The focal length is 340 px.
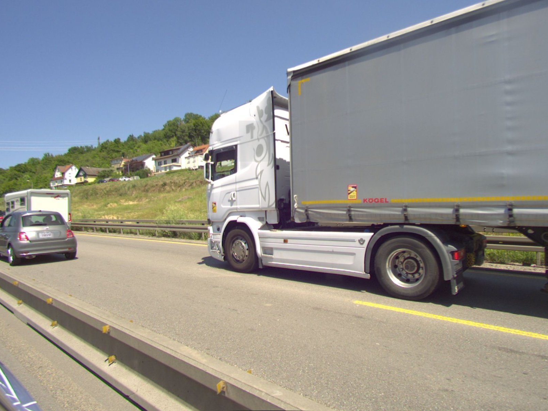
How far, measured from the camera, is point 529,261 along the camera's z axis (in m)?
4.31

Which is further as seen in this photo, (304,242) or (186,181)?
(186,181)

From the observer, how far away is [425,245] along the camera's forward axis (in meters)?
4.98

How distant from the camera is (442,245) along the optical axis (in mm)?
5047

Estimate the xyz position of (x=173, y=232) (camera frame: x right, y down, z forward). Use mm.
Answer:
(-4825, 1248, 16307)

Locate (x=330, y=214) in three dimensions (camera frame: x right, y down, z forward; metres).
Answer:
(1.02, 0.17, 6.17)

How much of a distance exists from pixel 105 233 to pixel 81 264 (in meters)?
14.0

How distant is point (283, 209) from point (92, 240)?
19.7 feet

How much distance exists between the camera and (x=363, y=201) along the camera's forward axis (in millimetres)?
5646

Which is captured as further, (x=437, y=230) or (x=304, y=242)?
(x=304, y=242)

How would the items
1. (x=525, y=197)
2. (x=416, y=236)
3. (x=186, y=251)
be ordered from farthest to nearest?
(x=186, y=251)
(x=416, y=236)
(x=525, y=197)

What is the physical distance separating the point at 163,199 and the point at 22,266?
5659cm

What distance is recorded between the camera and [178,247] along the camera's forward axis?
526 inches

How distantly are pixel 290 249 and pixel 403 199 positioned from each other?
236cm

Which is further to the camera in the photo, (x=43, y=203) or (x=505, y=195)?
(x=43, y=203)

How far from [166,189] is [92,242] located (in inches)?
2674

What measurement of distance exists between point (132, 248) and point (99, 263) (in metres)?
3.96

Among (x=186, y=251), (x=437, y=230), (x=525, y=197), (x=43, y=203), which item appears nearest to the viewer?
(x=525, y=197)

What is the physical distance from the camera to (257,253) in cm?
719

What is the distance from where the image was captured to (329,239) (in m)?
6.10

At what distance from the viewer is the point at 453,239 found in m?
4.73

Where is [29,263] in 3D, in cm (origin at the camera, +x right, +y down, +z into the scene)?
(-584, 135, 815)

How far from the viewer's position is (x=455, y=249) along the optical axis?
478 cm
